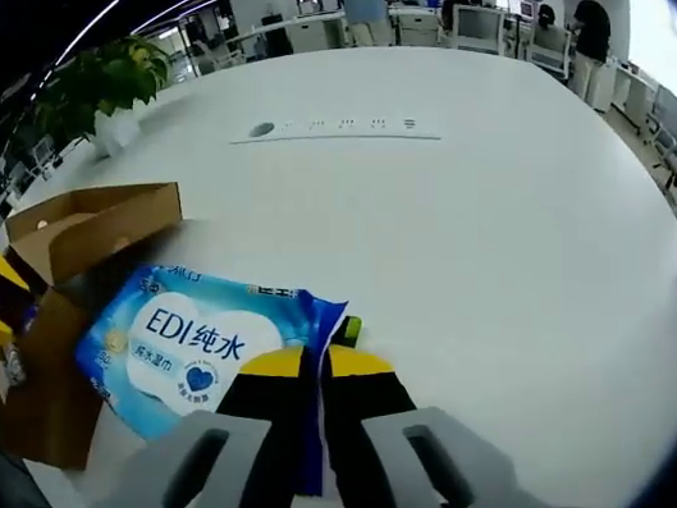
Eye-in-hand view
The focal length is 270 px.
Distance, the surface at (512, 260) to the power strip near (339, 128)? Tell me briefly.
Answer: Just about 10.3 inches.
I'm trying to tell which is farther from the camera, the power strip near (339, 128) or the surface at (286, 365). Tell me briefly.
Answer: Farther: the power strip near (339, 128)
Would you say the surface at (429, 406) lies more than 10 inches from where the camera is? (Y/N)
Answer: N
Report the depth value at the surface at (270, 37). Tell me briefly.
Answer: 131.0 inches or so.
